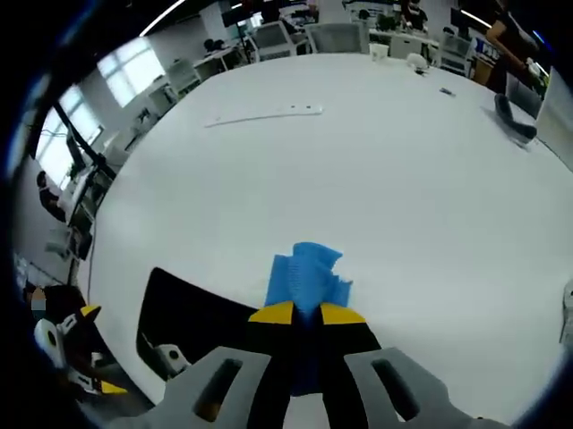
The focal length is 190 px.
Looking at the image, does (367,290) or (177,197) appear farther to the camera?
(177,197)

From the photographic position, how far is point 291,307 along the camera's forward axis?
95 millimetres

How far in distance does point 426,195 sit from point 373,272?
0.415 feet

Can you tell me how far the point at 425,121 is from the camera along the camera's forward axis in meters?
0.274

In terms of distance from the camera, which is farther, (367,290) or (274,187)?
(274,187)

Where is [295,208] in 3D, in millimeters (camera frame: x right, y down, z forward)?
(-3, -11, 228)

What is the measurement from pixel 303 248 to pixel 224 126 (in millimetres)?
391

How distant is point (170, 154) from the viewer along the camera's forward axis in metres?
0.385

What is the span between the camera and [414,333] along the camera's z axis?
13.3 centimetres

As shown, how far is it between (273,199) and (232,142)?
181 mm

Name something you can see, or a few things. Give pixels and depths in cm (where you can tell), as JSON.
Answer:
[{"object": "mirror", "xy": [192, 312]}, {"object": "cloth", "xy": [306, 273], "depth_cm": 10.9}]

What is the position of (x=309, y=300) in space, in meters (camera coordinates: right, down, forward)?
(0.007, 0.047, 0.100)

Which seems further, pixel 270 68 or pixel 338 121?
pixel 270 68

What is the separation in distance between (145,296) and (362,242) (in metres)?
0.315

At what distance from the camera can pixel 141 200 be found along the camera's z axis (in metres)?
0.321

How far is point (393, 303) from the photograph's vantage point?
0.154 metres

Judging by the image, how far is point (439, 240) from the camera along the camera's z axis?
0.172 m

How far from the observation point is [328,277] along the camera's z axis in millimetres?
112
